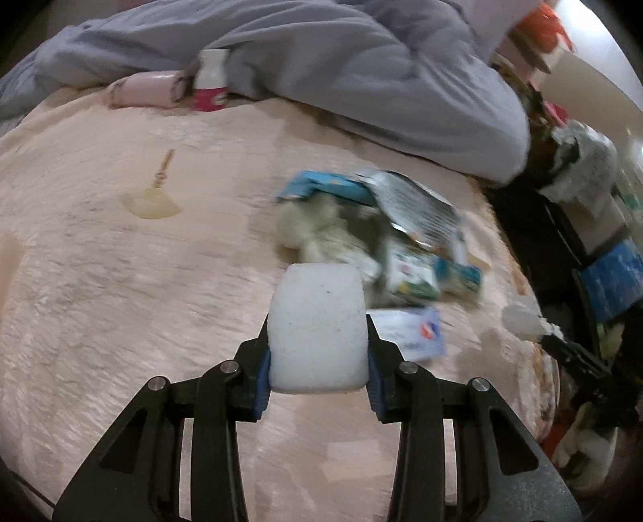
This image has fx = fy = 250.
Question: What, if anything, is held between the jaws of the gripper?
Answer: A white, sponge-like block

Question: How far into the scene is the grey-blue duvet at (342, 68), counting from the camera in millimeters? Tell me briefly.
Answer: I'd say 251 mm.

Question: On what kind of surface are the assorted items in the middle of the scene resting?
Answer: A pale pink, textured blanket

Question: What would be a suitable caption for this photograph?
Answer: Robotic gripper working above a cluttered bed

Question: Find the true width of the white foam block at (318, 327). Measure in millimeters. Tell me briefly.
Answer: About 39 mm.

